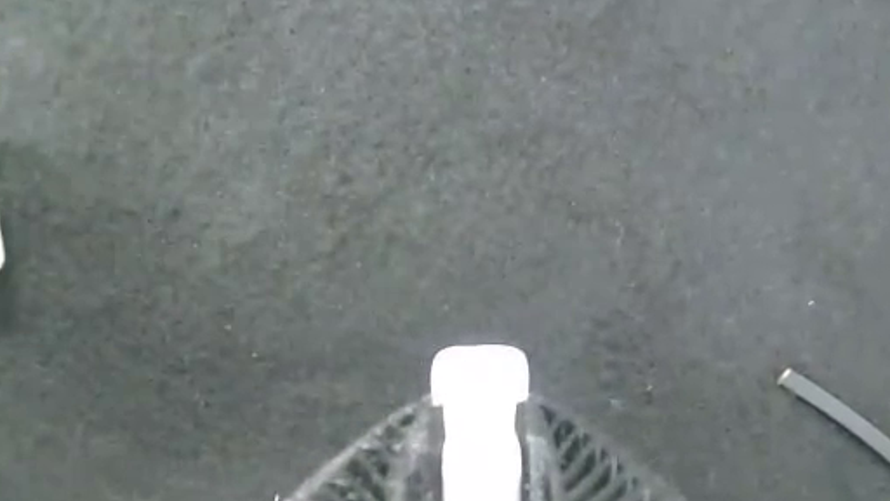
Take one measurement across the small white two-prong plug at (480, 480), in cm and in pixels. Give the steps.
True size: about 1.3 cm
Edges: (442, 480), (520, 480)
Size in pixels = 520 - 442 = 78 px
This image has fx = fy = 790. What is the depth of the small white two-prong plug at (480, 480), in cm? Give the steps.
Depth = focal length * true size / size in pixels = 790 * 1.3 / 78 = 13.2 cm
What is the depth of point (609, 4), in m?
0.185
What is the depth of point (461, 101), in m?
0.181
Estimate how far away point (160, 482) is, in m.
0.175
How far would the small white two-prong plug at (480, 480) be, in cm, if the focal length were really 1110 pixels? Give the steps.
Depth = focal length * true size / size in pixels = 1110 * 1.3 / 78 = 18.5 cm
